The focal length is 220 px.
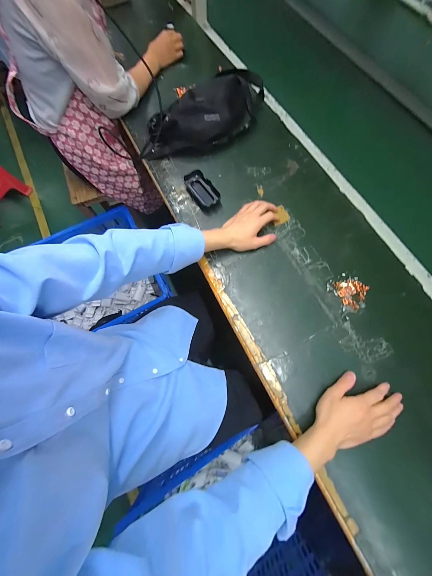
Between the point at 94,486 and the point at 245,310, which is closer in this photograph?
the point at 94,486

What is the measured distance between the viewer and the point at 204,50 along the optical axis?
728 mm

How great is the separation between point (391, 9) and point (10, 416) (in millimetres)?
1615

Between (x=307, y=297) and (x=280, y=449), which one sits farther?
(x=307, y=297)

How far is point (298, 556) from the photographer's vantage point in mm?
714

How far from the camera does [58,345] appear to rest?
0.305 m

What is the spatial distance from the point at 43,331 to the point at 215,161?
0.551m

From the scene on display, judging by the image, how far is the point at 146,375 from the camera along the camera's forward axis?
48.2 centimetres

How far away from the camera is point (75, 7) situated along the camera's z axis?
421 mm

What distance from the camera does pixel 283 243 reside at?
1.729ft

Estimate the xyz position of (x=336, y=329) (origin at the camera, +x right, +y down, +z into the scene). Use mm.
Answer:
(250, 87, 463)

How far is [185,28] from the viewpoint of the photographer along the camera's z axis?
76.1 cm

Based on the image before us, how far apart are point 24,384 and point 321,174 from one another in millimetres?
713

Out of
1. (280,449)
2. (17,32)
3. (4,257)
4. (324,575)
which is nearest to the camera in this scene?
(4,257)

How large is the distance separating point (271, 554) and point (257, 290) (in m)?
0.953

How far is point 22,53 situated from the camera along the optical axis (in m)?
0.494

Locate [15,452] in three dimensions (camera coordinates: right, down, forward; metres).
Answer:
(-0.179, 0.147, 0.198)

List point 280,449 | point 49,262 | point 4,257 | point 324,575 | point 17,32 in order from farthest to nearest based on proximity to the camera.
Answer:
point 324,575
point 17,32
point 280,449
point 49,262
point 4,257

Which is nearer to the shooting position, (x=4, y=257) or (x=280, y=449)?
(x=4, y=257)

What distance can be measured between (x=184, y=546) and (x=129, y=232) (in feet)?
1.444

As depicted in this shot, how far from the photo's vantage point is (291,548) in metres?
0.751

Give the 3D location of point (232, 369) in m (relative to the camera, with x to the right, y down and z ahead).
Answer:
(0.046, 0.231, 0.629)

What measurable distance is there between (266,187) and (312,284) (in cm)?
27.9
